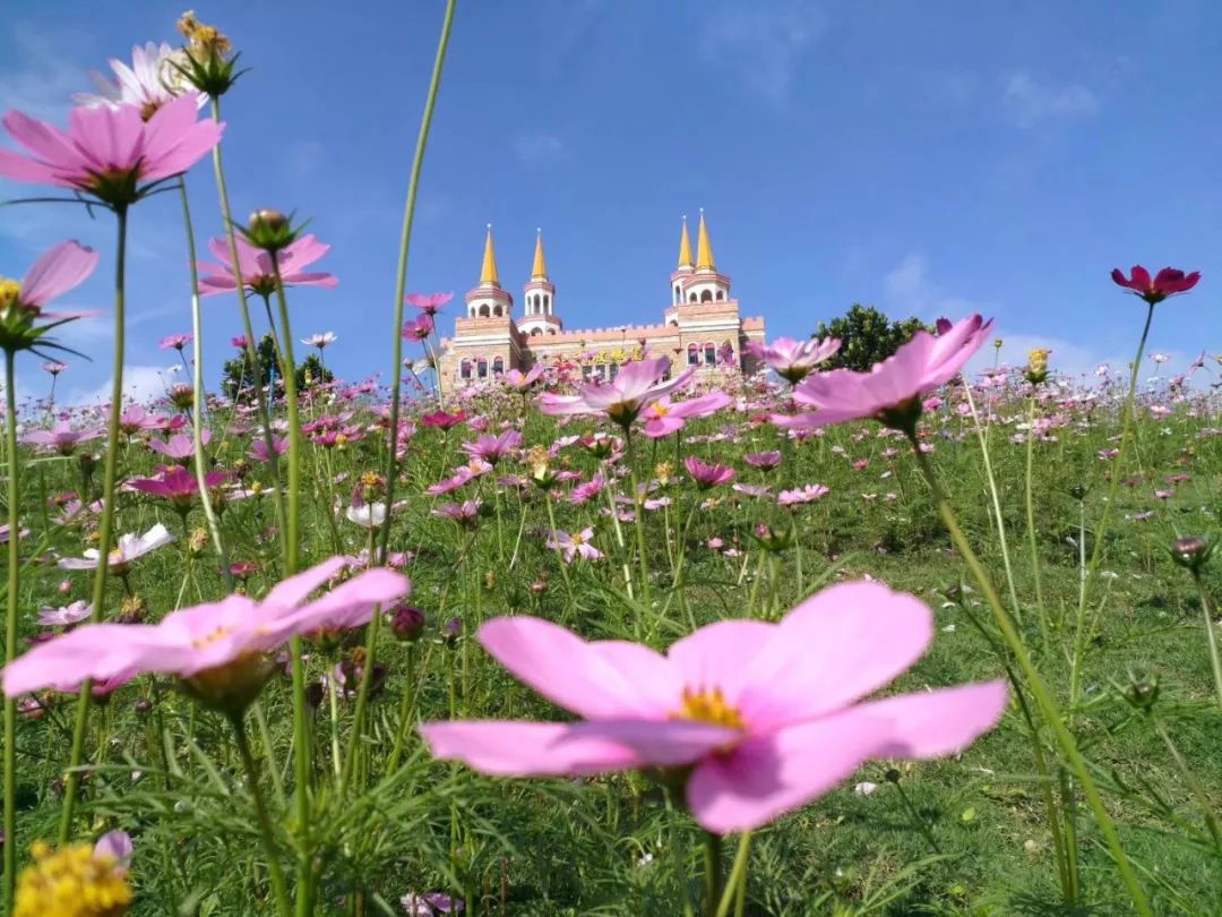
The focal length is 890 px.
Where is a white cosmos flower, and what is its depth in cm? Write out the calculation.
Position in the image: (140, 79)
Endpoints: (74, 97), (183, 62)
Span in the image = √((183 − 74)² + (97 − 62)²) = 114 px
Actual span ≈ 7.9 cm
Distance = focal length × actual span ÷ span in the image = 890 × 7.9 ÷ 114 = 61.7 cm
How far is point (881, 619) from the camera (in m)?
0.28
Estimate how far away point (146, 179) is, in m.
0.45
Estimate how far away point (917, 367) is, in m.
0.43
